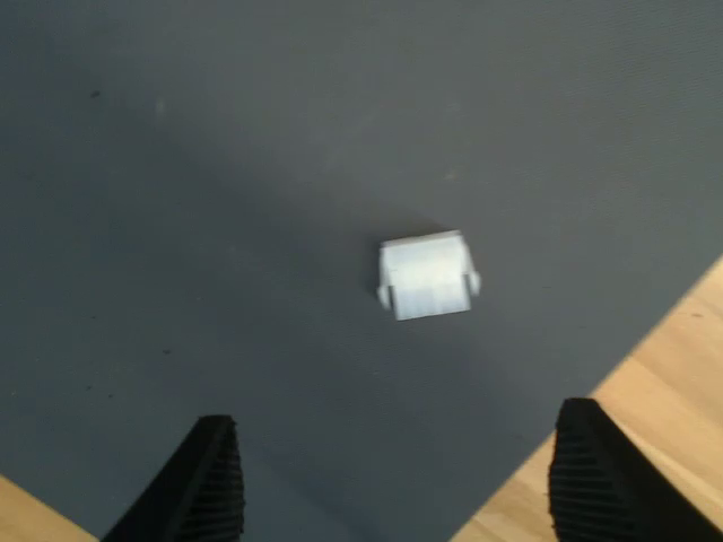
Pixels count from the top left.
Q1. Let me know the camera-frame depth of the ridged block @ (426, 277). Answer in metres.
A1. Approximately 0.205 m.

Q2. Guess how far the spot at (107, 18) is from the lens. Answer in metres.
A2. Around 0.197 m.

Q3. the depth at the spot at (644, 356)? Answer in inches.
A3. Roughly 8.8 in from the viewpoint.

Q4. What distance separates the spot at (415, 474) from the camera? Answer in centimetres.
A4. Estimated at 23.3 cm.

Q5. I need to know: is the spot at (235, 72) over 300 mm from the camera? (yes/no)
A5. No.

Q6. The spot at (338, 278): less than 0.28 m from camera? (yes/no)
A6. Yes.

